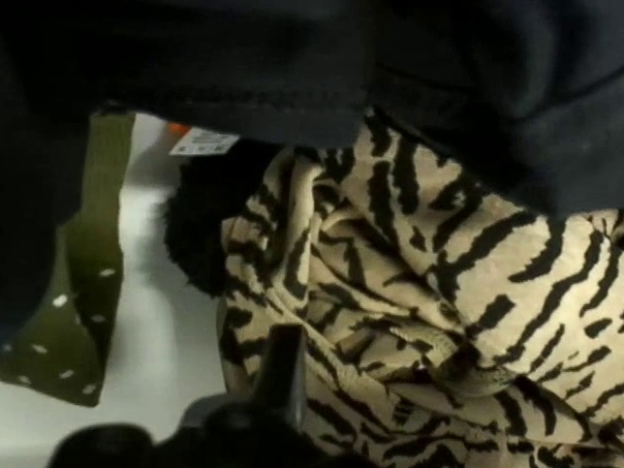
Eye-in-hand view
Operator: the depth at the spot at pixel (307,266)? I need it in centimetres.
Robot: Somewhere near 19.9 centimetres.
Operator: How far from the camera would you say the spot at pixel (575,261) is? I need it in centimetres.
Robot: Somewhere near 19.1 centimetres.
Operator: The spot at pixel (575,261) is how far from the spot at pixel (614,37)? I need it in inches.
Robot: Straight line: 3.8 inches.
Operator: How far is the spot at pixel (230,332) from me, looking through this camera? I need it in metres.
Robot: I'd estimate 0.213 metres.
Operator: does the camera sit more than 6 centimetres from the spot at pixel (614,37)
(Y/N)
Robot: Y
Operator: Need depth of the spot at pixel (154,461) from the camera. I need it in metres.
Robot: 0.110 metres, roughly.
